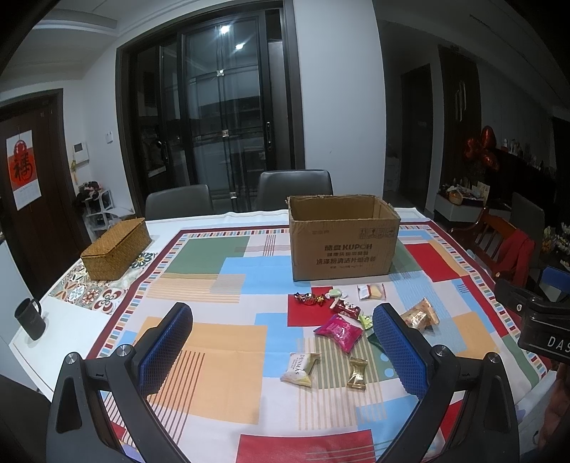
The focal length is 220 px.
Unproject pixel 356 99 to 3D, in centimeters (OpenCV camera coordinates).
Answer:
(49.1, -95.0, 117.4)

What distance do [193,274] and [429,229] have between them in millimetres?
779

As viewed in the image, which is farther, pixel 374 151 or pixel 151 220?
pixel 374 151

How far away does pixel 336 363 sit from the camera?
0.300 m

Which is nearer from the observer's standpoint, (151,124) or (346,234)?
(346,234)

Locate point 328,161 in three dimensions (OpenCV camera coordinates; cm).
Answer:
(31.6, -55.5, 141.4)

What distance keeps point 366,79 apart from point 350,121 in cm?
34.7

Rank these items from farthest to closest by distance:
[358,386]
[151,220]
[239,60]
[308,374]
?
[239,60] > [151,220] > [308,374] > [358,386]

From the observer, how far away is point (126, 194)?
5.325ft

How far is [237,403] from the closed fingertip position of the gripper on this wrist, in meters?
0.236

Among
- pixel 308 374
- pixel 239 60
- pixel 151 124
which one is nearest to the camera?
pixel 308 374

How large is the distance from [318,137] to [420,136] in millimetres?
2140

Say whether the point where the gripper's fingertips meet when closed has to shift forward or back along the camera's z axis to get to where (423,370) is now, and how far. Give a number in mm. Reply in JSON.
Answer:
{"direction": "back", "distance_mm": 76}

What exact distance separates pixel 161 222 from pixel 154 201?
14.9 centimetres

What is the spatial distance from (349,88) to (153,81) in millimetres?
1755

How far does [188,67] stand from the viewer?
1173 millimetres

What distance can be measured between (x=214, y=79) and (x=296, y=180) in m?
1.088

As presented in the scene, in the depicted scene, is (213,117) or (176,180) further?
(176,180)

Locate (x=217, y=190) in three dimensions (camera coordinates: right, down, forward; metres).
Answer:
(-0.536, -0.427, 1.705)

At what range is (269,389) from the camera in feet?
0.881

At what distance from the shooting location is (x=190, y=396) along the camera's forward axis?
9.80 inches

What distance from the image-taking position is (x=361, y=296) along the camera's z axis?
41.4cm

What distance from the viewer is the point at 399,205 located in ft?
9.184

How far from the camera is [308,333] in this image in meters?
0.357

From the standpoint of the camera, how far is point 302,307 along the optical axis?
41.3 centimetres

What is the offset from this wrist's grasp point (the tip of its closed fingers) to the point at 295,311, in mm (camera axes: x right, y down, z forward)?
(24, 98, 276)

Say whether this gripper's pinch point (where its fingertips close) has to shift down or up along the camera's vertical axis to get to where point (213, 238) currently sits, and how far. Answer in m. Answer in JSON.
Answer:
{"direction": "up", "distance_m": 0.048}
